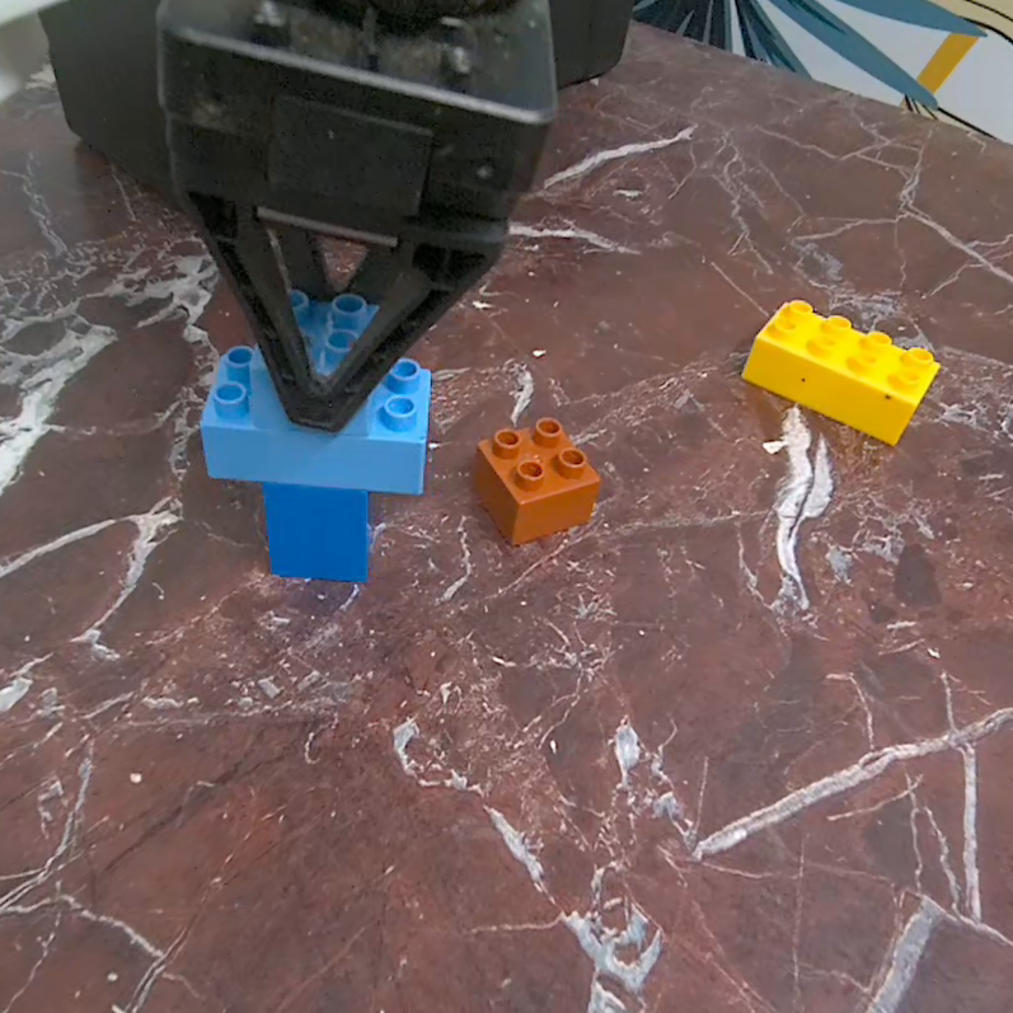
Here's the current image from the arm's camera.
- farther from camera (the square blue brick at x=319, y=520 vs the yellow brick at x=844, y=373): the yellow brick
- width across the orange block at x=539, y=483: 38 mm
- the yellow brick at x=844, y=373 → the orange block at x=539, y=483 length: 143 mm
